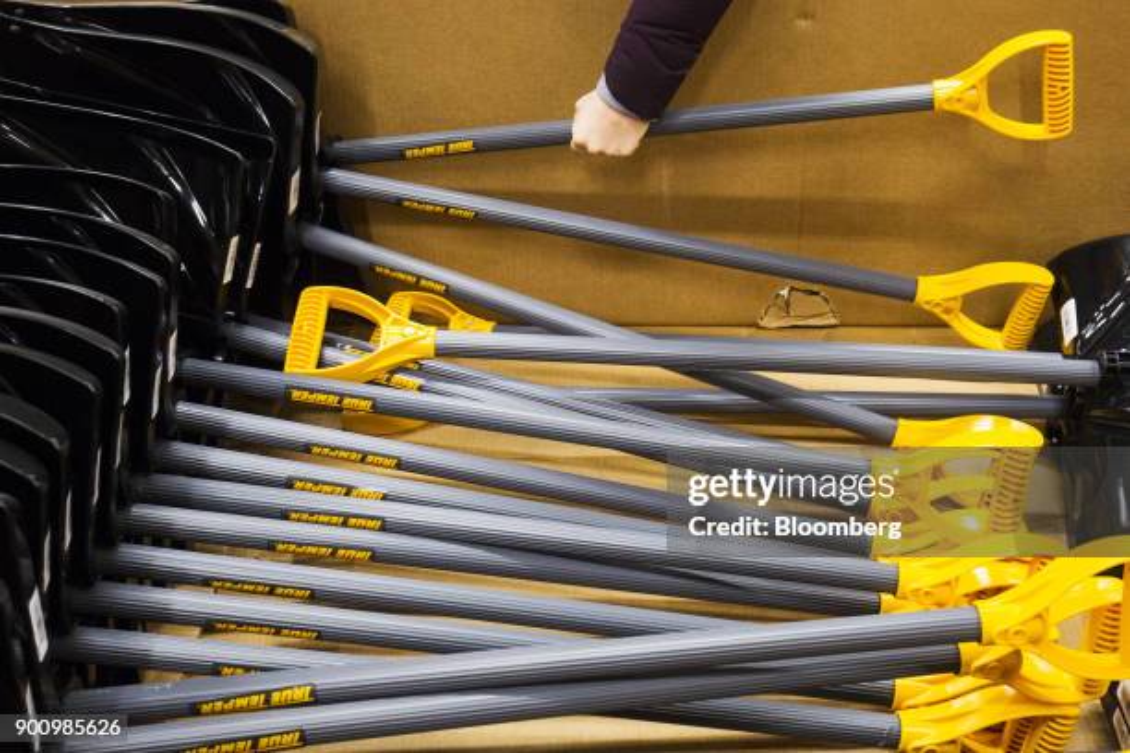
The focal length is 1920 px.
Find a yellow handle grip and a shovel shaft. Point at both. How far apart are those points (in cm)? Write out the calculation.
Yellow handle grip: pixel (968, 432), depth ≈ 226.9 cm
Shovel shaft: pixel (562, 659), depth ≈ 204.5 cm
Difference across the image ≈ 53.5 cm
Depth difference = 226.9 - 204.5 = 22.4 cm
Total distance = √(difference across the image² + depth difference²) = √(53.5² + 22.4²) = 58.0 cm
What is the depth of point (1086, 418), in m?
2.404
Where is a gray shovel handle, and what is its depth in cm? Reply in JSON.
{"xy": [660, 128], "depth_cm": 242.3}
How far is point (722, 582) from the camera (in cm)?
222.7
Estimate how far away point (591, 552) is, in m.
2.206
